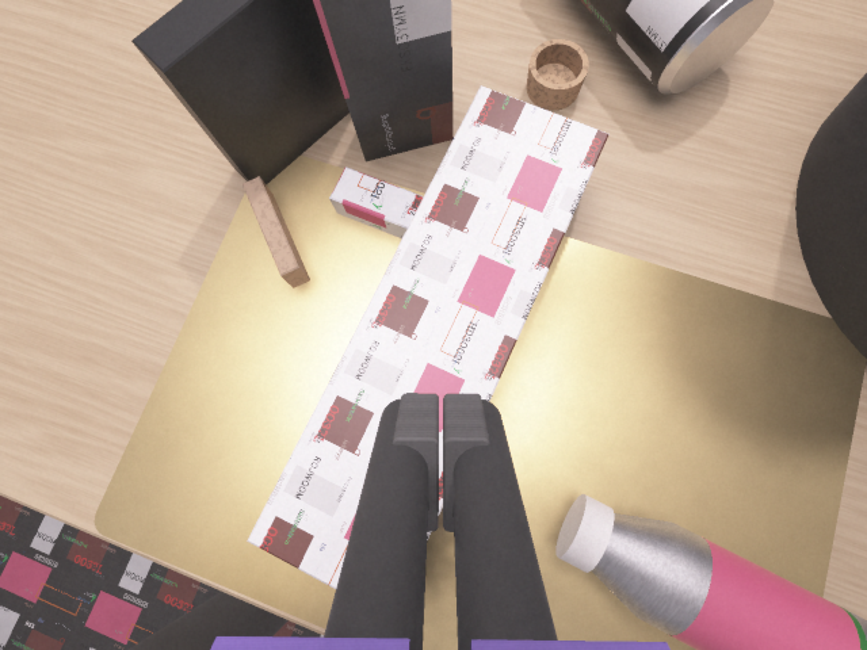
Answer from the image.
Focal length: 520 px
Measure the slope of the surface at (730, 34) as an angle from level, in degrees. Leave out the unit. 90
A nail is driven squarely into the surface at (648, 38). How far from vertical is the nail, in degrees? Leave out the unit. 79
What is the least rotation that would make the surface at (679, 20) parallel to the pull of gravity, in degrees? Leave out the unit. 39
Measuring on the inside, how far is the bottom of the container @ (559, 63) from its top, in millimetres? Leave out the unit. 15
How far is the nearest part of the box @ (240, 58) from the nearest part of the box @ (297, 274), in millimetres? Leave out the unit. 5
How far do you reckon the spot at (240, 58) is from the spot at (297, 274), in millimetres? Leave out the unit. 101
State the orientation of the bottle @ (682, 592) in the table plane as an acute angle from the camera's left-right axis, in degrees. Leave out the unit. 27
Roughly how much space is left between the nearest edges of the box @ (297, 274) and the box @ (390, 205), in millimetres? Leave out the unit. 29
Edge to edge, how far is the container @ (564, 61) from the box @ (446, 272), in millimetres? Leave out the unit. 36
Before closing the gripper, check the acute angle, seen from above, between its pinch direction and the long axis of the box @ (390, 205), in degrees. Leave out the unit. 23
